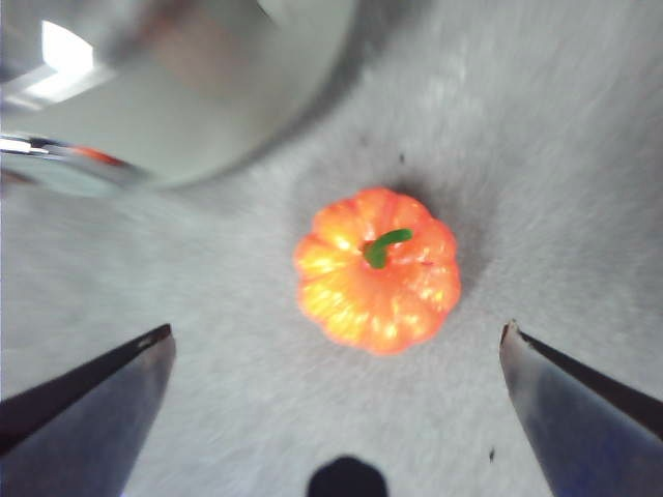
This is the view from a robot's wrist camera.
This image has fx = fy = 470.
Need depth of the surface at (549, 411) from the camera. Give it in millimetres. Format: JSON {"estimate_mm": 108}
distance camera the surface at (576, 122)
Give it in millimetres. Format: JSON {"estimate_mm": 248}
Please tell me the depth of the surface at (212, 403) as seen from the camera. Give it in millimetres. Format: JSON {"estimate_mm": 276}
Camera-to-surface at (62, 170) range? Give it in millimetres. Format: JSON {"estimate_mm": 203}
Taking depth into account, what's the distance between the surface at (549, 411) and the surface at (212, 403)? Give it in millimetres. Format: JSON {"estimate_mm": 216}
